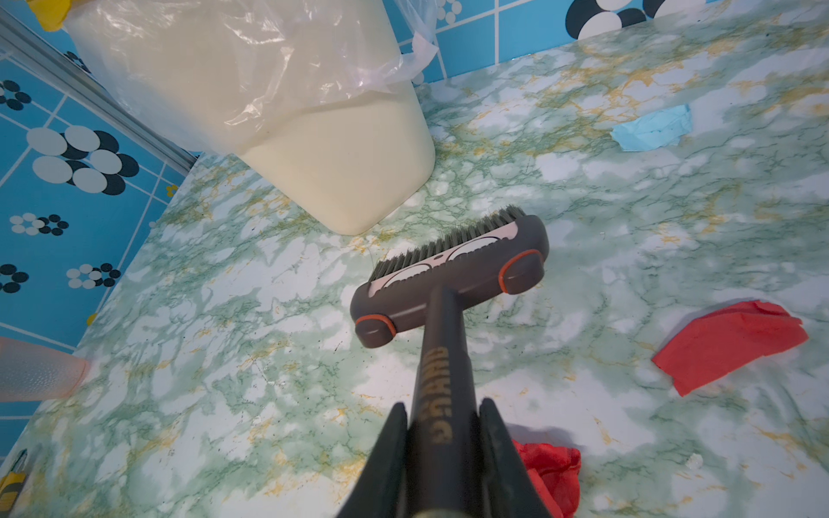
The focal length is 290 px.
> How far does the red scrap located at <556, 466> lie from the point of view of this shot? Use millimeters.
204 millimeters
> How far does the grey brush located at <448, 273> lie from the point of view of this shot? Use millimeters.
156 millimeters
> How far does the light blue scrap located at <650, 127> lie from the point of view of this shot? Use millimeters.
297 millimeters
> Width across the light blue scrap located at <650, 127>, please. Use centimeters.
3.6 centimeters
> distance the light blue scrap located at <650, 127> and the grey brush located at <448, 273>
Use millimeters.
284 millimeters
